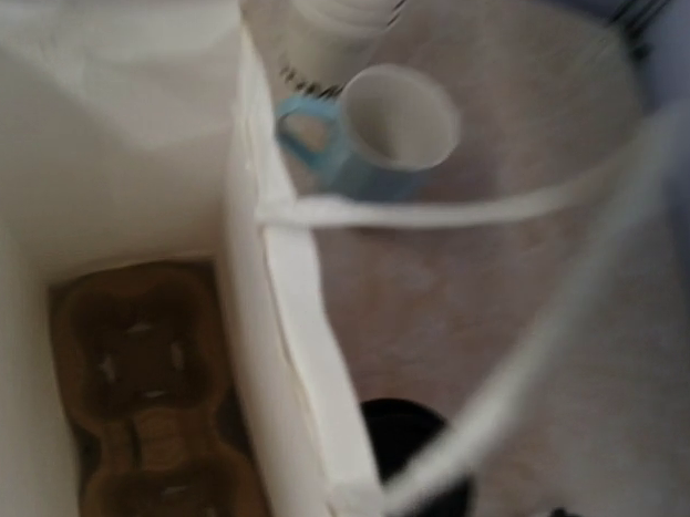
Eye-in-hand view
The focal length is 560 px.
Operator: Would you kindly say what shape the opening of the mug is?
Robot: The opening of the mug is round.
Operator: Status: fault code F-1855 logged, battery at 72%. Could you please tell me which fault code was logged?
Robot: The logged fault code is F-1855.
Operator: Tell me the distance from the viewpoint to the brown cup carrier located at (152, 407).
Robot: about 31.9 centimeters
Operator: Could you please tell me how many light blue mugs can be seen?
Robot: There is one light blue mug.
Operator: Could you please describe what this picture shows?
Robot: A blurry view looks down on an open white bag with a brown cup carrier inside, standing beside a light blue mug, a white container with dark markings and a black round object on a pale mottled surface.
